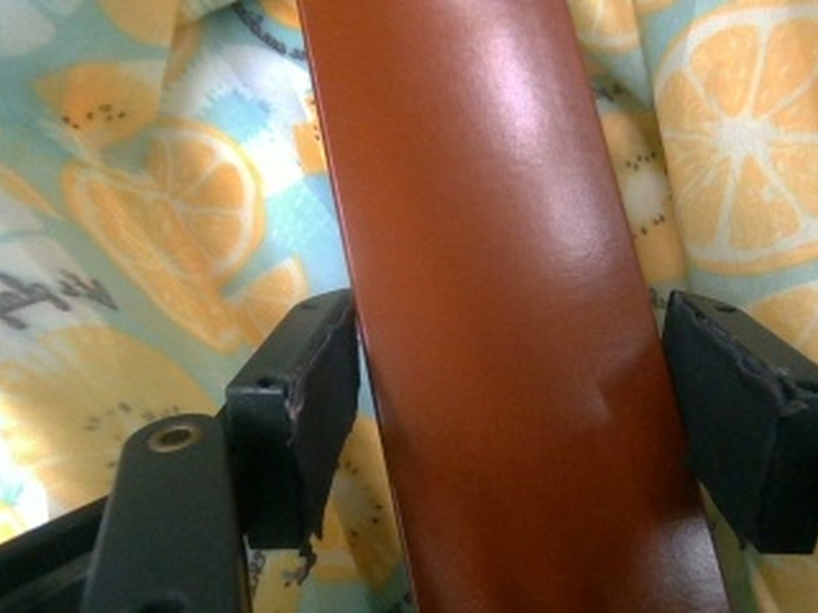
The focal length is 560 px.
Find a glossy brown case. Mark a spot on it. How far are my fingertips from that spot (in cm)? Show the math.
Where the fingertips would meet: at (497, 338), depth ~ 11.2 cm
Glossy brown case: at (515, 333), depth ~ 9.0 cm
Ahead = object depth - fingertip depth = 9.0 - 11.2 = -2.2 cm
Right of the fingertips ~ 0.1 cm
Down from the fingertips ~ -0.2 cm
Straight-line distance = sqrt(ahead**2 + right**2 + down**2) = sqrt((-2.2)**2 + 0.1**2 + (-0.2)**2) = 2.2 cm
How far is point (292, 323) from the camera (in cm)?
8.6
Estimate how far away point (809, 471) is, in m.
0.066
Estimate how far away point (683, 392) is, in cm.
8.7
